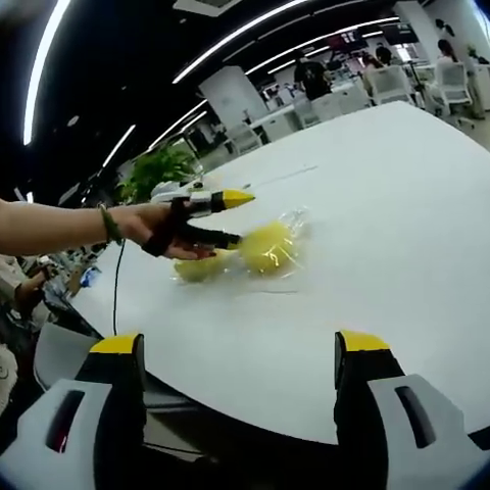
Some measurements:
### Give your best guess for how wide the round yellow silicone block at (267, 247) is. In m, please. Leave out the unit.
0.08

### How far does the camera sit from the round yellow silicone block at (267, 247)? In m, please. Leave out the unit.
0.31

